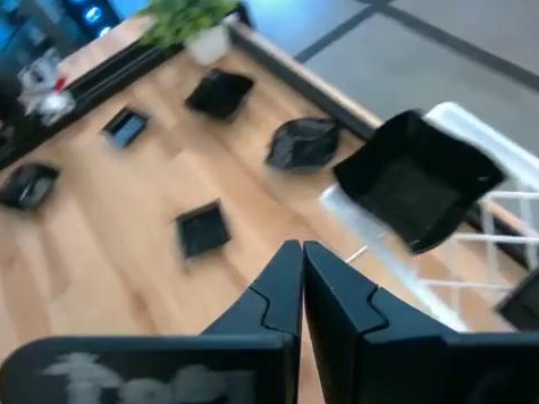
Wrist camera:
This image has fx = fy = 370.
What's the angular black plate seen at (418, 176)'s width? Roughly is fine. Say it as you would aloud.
three inches

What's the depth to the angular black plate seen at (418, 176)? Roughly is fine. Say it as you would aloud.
eleven inches

